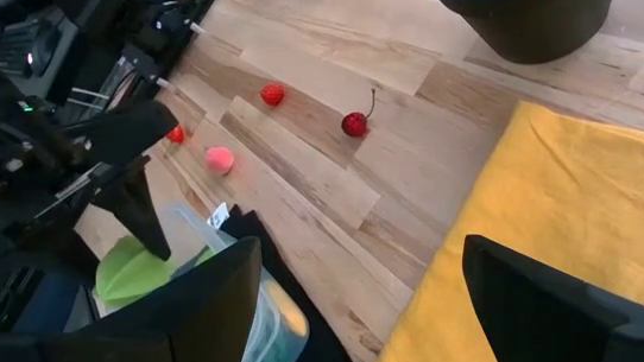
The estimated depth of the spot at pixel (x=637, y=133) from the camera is 21.7cm.
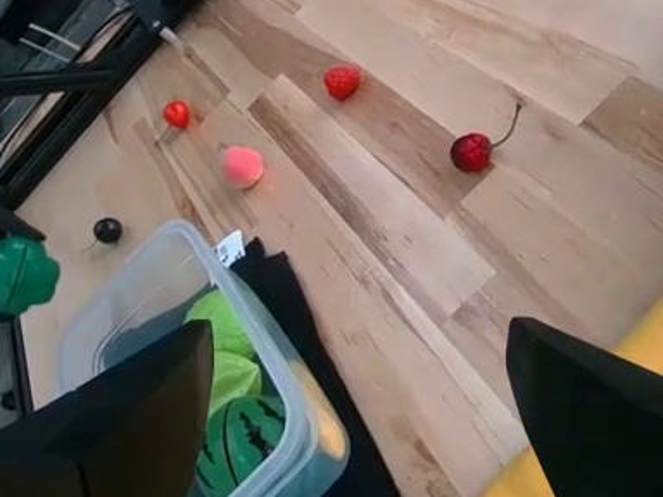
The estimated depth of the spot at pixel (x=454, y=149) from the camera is 33.0cm.
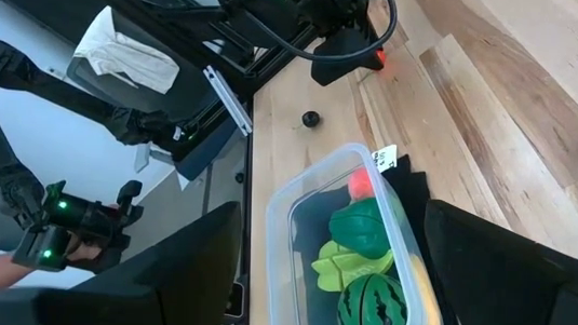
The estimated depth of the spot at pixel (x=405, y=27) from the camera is 45.7cm.
